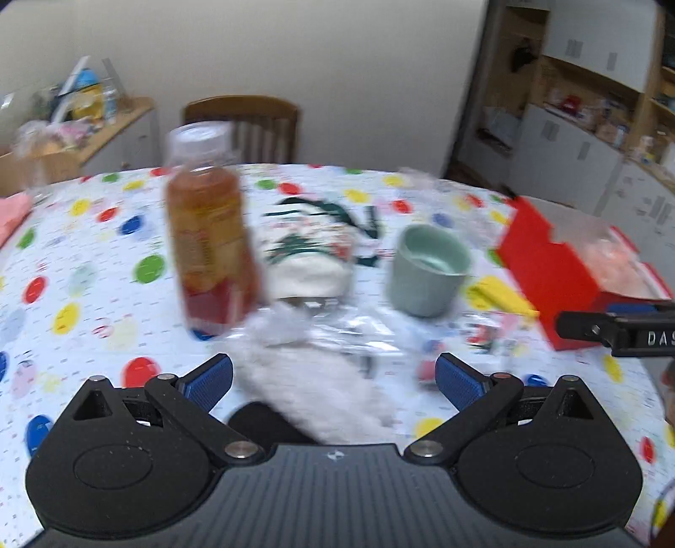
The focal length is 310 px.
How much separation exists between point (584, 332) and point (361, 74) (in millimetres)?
1211

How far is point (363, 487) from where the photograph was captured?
0.160 feet

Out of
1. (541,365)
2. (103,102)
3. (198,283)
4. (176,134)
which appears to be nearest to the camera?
(176,134)

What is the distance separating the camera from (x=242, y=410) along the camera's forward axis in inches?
8.37

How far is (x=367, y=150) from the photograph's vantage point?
1.268m

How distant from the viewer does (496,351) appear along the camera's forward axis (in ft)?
0.925

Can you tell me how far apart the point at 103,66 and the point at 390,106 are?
1165 millimetres

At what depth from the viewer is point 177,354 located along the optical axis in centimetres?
26.4

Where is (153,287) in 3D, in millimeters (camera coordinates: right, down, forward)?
(-206, 7, 319)

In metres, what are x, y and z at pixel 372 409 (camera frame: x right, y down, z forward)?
(0.030, 0.102, 0.235)

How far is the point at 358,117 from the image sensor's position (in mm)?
1158

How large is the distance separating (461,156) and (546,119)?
1.214 meters

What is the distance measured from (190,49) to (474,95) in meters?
2.706

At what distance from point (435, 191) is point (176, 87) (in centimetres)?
100.5

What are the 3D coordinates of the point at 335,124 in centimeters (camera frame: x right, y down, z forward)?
(0.3, -62.8, 116.5)

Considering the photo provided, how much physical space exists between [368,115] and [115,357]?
123.3 centimetres

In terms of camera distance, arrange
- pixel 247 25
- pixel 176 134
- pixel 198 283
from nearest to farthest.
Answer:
pixel 176 134 → pixel 198 283 → pixel 247 25

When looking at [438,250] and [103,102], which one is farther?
[103,102]

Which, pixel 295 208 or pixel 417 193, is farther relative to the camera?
pixel 417 193

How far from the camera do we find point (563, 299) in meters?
0.312

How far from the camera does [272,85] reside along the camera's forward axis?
1.001m

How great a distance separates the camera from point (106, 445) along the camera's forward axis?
48 mm

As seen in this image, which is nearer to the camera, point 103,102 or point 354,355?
point 354,355
